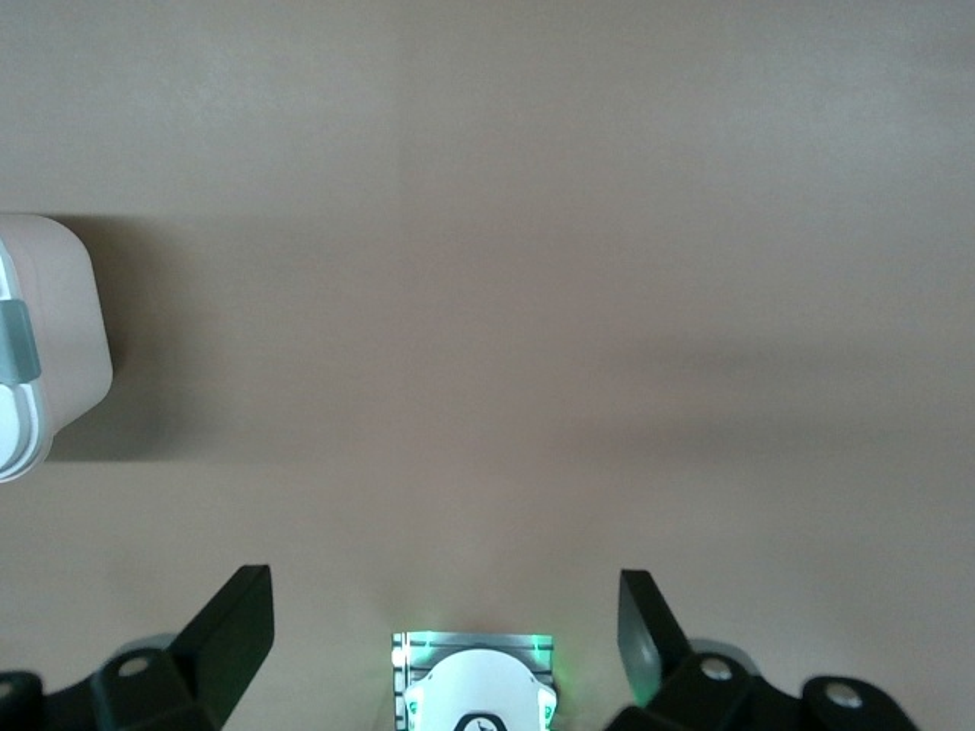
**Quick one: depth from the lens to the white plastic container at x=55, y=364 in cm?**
50.9

